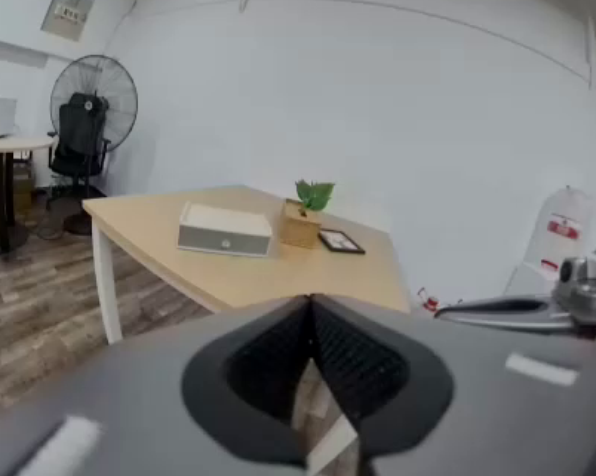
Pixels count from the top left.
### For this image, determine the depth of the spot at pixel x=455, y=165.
40.8 inches

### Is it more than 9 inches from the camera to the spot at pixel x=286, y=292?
Yes

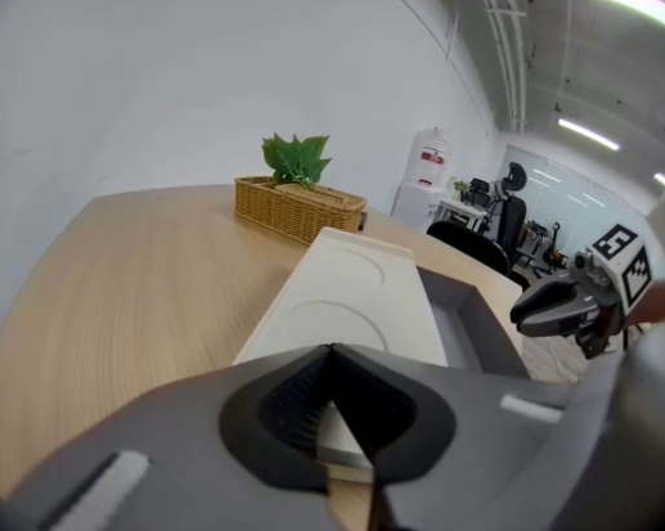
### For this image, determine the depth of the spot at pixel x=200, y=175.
24.7 inches

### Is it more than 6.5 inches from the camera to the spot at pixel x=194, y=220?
Yes

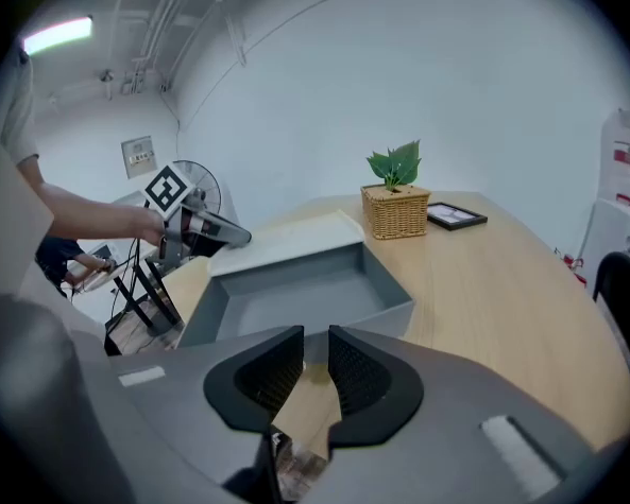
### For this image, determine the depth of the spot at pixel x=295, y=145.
39.3 inches

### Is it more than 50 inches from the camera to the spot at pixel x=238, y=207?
Yes

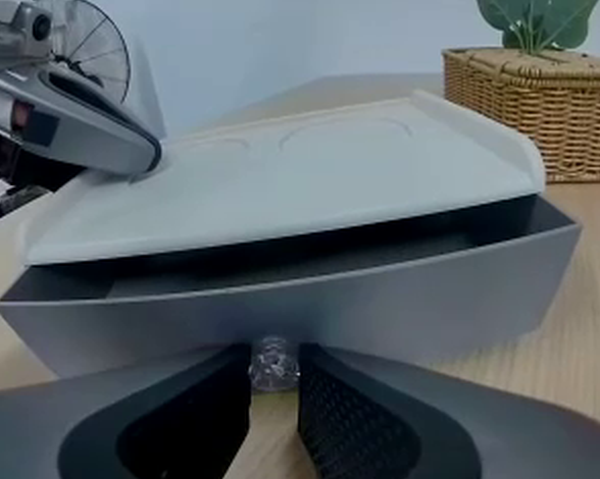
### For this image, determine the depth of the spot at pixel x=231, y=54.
42.4 inches

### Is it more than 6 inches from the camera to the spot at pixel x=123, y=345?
No

